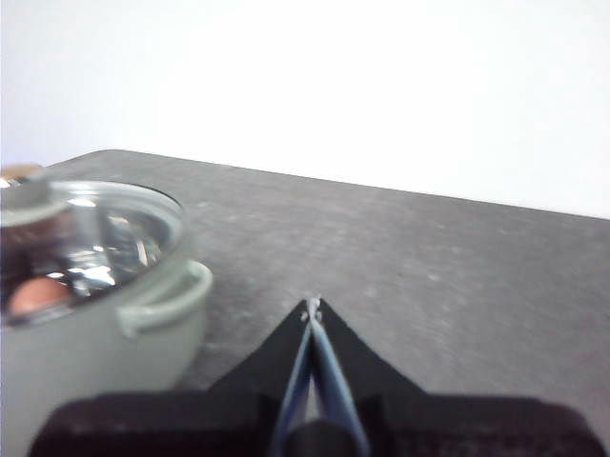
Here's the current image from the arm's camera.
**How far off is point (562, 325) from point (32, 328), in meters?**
I get 0.470m.

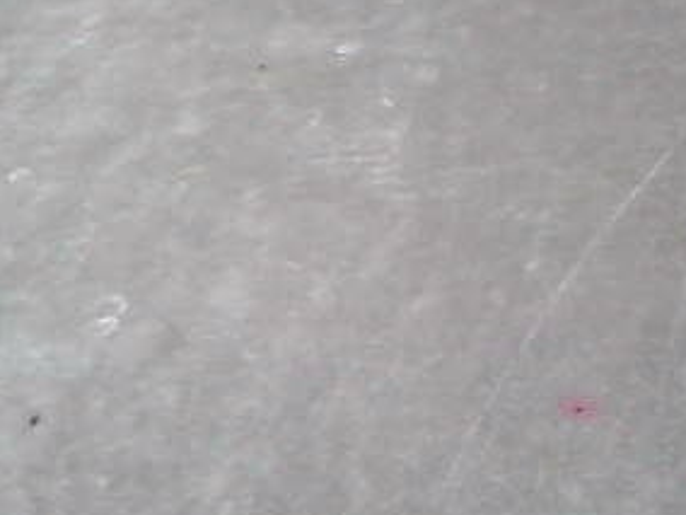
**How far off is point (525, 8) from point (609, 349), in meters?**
I get 0.244m.

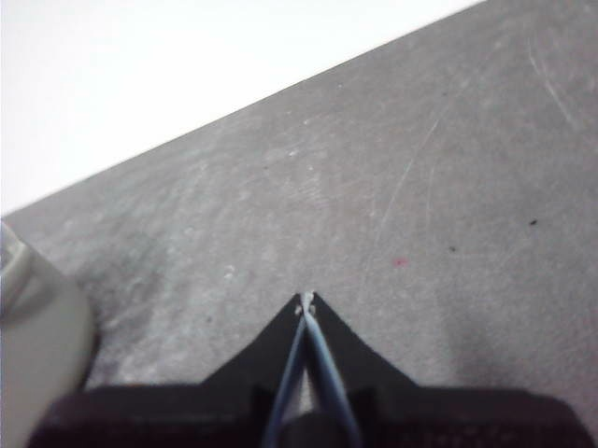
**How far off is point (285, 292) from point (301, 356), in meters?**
I get 0.215m.

